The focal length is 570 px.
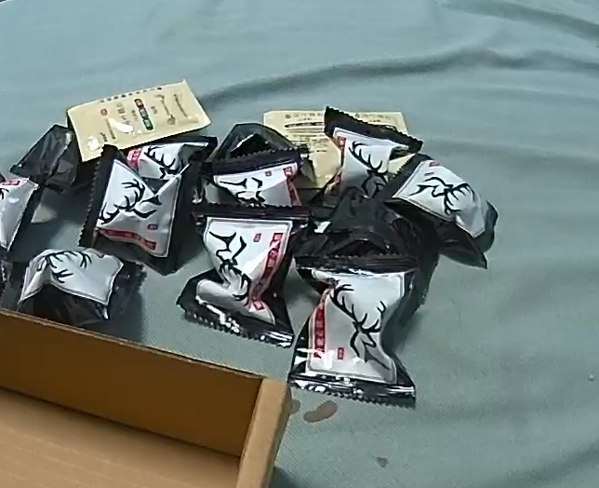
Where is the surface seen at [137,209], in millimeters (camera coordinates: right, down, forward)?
(-78, -19, 273)

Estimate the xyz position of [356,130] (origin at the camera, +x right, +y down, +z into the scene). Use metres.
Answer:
(0.032, -0.064, 0.316)

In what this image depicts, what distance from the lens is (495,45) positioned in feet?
1.57

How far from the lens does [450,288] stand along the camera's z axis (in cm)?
28.7

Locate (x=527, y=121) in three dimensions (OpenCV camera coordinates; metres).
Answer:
(0.169, -0.097, 0.400)

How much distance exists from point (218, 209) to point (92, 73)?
0.742ft

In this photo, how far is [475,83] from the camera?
430mm

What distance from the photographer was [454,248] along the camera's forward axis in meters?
0.31

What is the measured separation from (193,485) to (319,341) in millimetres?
85

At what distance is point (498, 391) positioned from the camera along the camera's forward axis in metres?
0.25

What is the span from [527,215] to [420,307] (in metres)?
0.11

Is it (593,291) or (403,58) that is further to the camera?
(403,58)

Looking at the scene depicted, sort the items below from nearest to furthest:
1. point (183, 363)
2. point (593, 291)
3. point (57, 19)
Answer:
point (183, 363) → point (593, 291) → point (57, 19)

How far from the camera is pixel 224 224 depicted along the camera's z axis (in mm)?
273

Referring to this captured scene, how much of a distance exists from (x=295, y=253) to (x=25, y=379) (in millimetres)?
133

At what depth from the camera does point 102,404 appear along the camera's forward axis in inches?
8.41

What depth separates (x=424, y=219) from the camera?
29.7cm

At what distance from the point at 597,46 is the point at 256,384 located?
0.54 metres

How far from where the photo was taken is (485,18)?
0.52 m

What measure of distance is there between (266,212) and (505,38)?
355 millimetres

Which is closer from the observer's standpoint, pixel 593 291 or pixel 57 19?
pixel 593 291

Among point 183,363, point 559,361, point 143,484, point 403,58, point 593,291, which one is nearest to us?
point 183,363

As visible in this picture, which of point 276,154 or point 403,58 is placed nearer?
point 276,154
